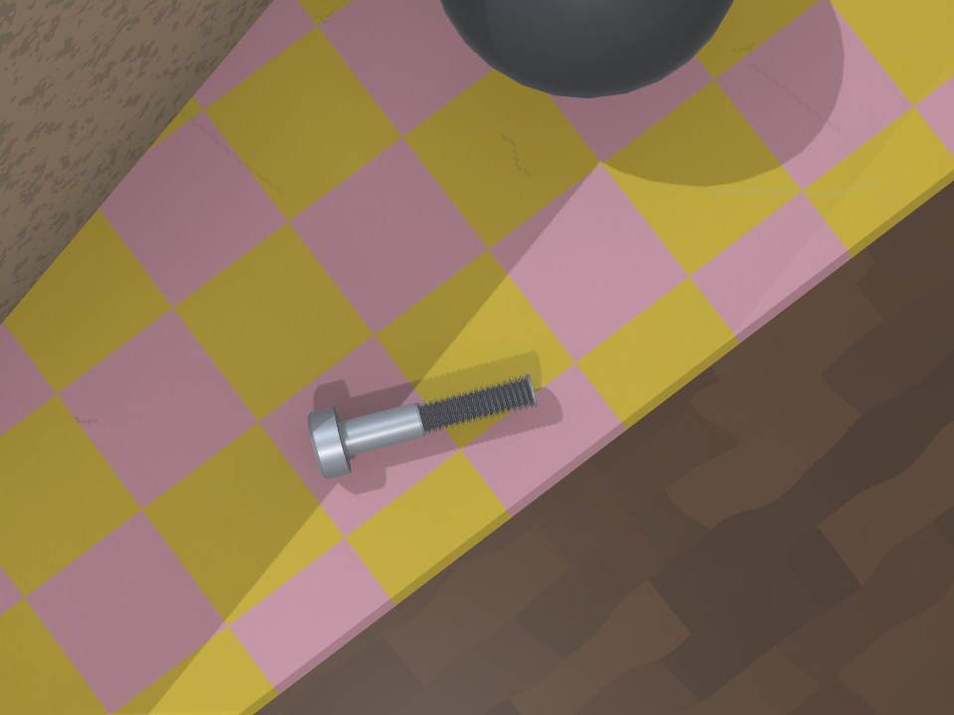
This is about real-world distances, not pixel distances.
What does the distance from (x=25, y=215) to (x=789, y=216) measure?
16.7 cm

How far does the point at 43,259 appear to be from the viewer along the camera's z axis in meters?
0.370

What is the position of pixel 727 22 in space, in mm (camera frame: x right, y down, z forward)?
(57, -76, 382)

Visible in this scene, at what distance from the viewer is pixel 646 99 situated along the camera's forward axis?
0.381 m

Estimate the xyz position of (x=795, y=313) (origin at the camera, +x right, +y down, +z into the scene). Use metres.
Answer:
(0.193, -0.027, 1.017)

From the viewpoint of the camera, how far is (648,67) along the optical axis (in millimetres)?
339

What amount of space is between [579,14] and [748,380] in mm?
709

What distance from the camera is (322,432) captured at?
0.359 meters

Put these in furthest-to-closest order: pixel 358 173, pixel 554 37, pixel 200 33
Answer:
pixel 358 173 > pixel 200 33 > pixel 554 37

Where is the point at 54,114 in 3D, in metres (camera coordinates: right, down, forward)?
(-0.080, -0.046, 0.317)

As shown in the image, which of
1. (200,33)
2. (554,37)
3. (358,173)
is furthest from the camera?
(358,173)

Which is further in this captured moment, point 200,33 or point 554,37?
point 200,33

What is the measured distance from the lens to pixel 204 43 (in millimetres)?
362

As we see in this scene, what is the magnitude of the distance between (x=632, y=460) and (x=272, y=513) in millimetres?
652

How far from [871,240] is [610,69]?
8.3cm

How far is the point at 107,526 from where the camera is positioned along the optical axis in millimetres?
372

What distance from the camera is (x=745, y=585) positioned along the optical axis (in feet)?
3.291

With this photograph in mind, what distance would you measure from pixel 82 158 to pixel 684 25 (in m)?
0.126

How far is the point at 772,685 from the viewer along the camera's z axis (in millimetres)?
998

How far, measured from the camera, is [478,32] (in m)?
0.339

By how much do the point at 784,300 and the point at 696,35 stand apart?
7.0cm

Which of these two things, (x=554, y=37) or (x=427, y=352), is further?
(x=427, y=352)
